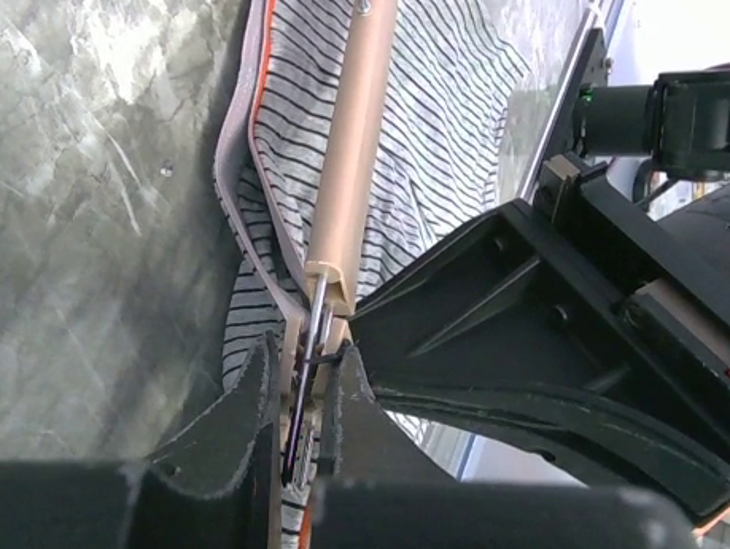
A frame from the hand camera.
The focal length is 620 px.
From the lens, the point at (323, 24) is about 25.9 centimetres away.
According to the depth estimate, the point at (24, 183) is 16.1 centimetres from the camera.
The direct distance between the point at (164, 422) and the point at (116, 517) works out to 19.2 centimetres.
